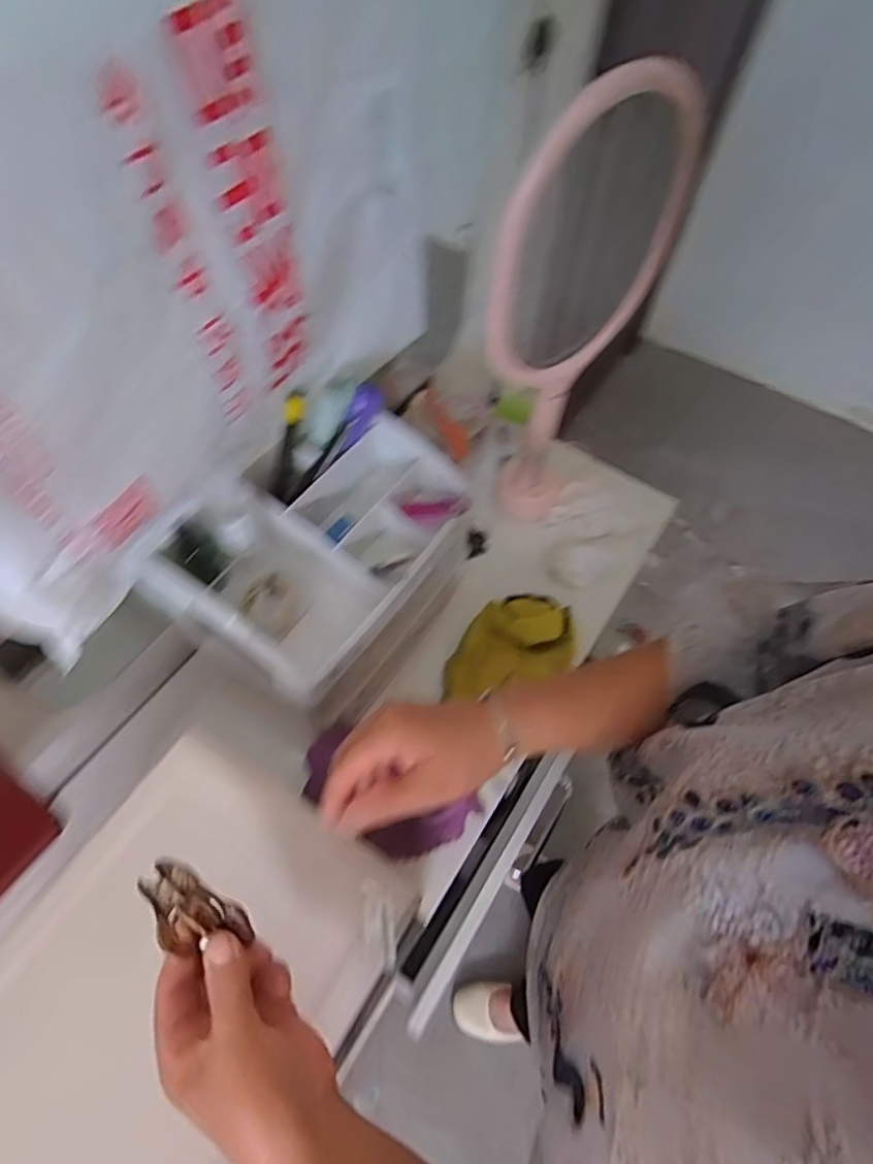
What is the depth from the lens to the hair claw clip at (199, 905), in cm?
32.8
